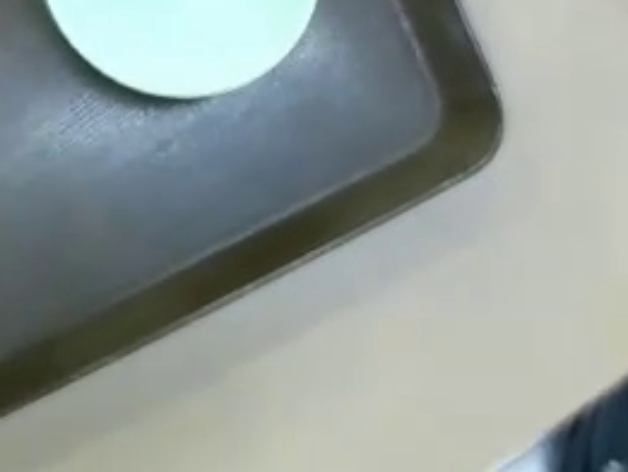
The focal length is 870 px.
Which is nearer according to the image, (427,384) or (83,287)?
(83,287)

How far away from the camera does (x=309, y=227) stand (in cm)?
39.9

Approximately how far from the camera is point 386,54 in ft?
1.36

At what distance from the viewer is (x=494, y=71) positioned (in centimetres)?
43.6

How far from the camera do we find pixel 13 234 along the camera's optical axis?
37.1 centimetres

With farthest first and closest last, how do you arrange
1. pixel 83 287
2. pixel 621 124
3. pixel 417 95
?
1. pixel 621 124
2. pixel 417 95
3. pixel 83 287

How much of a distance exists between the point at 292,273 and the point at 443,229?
0.08m

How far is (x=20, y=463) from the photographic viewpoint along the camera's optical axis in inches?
15.06

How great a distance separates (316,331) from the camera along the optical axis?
420 mm

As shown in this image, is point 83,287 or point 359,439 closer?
point 83,287

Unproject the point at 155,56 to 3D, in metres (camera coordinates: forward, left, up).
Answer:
(0.331, 0.061, 0.070)

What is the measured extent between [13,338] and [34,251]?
4.1 centimetres

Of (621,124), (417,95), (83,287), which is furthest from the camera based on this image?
(621,124)

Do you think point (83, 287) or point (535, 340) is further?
point (535, 340)

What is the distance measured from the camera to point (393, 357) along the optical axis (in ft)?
1.42

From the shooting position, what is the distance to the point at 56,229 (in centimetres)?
37.6

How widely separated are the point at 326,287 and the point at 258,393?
0.197 feet

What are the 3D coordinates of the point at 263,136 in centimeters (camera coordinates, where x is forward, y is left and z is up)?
(40.1, 2.3, 4.6)

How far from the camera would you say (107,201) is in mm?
382

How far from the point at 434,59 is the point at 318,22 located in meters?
0.06

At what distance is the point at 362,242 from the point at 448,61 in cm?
9.7

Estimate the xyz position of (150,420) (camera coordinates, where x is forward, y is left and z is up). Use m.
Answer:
(0.399, 0.076, -0.087)

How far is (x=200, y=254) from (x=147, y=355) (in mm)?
53
